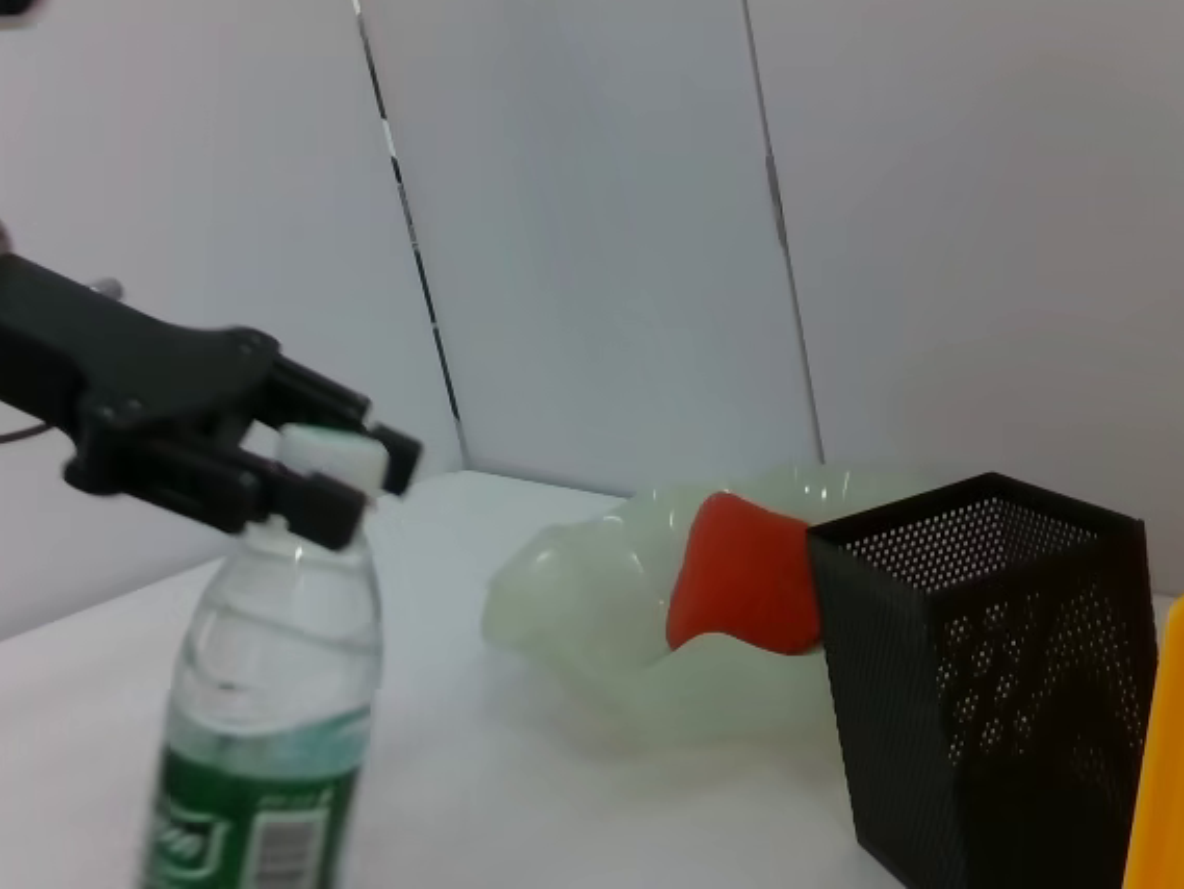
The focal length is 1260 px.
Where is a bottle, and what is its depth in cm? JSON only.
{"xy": [277, 669], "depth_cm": 36.7}
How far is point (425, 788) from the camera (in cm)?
51.2
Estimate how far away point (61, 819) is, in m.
0.545
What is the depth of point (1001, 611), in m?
0.342
